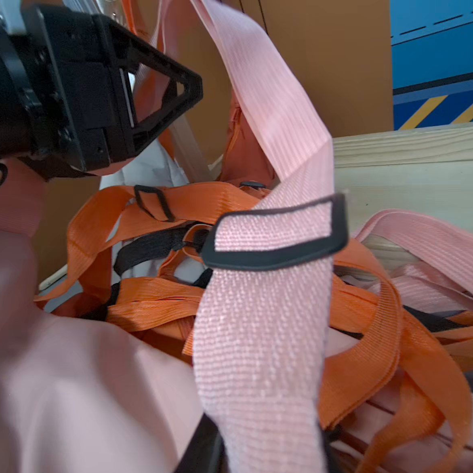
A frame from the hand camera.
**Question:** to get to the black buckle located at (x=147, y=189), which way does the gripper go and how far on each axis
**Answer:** 113 millimetres left; 6 millimetres up; 199 millimetres forward

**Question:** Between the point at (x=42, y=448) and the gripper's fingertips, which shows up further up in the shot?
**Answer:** the gripper's fingertips

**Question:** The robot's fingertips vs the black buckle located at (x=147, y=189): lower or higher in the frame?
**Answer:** lower

